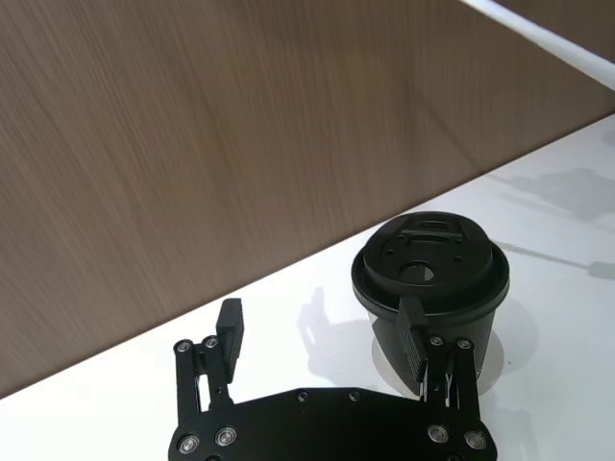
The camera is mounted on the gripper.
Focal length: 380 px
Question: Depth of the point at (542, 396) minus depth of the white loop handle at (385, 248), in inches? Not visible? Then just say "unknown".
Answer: unknown

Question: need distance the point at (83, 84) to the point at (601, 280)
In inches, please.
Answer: 17.3

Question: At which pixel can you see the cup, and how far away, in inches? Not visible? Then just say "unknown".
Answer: (430, 279), 7.6 inches

